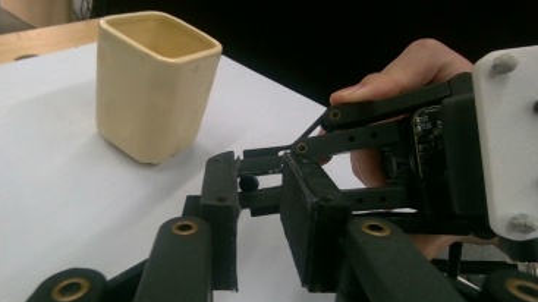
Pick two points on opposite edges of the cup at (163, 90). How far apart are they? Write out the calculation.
Actual size ≈ 9.8 cm
Endpoints: (97, 73), (207, 102)
Size in the image = √((207 - 97)² + (102 - 73)²) = 114 px
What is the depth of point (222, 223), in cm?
8.1
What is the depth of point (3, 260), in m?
0.207
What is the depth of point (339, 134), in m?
0.165
